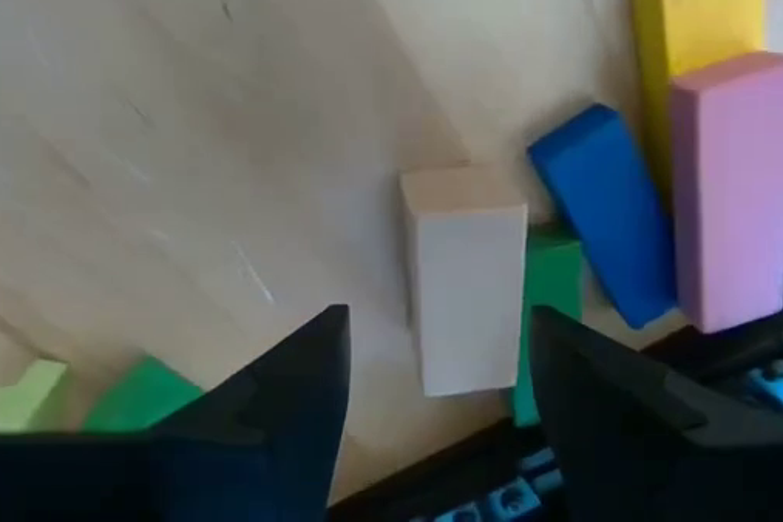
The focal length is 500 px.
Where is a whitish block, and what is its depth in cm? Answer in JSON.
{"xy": [464, 275], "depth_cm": 13.6}
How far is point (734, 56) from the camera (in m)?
0.123
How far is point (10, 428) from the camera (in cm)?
15.3
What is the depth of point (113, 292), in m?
0.161
